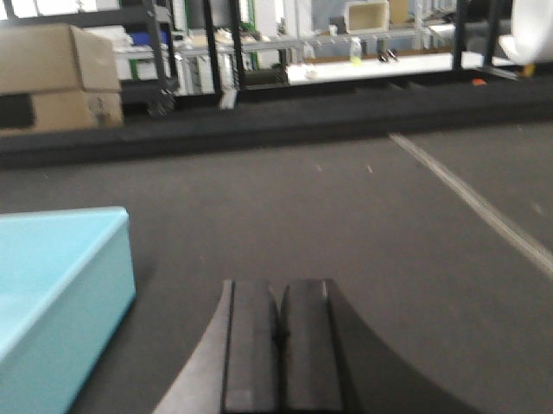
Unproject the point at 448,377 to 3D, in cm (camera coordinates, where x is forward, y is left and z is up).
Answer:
(35.6, -14.2, -15.2)

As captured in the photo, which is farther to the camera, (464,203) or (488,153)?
(488,153)

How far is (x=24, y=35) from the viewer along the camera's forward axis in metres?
0.893

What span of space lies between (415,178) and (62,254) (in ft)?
1.826

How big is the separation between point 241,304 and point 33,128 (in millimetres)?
1035

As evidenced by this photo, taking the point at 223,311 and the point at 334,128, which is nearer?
the point at 223,311

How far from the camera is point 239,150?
3.242 ft

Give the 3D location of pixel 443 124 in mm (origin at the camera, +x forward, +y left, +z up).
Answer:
(1011, -394, 162)

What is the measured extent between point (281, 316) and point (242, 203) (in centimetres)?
62.1

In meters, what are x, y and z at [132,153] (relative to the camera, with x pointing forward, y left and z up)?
(0.969, 0.323, 0.091)

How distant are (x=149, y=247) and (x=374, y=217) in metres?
0.326

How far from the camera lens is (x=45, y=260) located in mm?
493

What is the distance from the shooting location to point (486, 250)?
1.702ft

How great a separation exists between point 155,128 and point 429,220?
0.628 metres

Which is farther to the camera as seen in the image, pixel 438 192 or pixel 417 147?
pixel 417 147

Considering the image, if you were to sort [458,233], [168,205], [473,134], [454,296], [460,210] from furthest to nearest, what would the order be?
[473,134]
[168,205]
[460,210]
[458,233]
[454,296]

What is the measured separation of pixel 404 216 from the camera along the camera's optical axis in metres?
0.619

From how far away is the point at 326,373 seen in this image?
3.23 inches

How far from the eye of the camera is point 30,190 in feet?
2.820

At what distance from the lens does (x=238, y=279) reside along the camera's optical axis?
20.53 inches

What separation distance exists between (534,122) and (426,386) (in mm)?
1089

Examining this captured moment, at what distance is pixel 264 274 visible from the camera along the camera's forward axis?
52.3 centimetres

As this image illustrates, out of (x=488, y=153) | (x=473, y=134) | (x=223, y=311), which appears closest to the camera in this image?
(x=223, y=311)
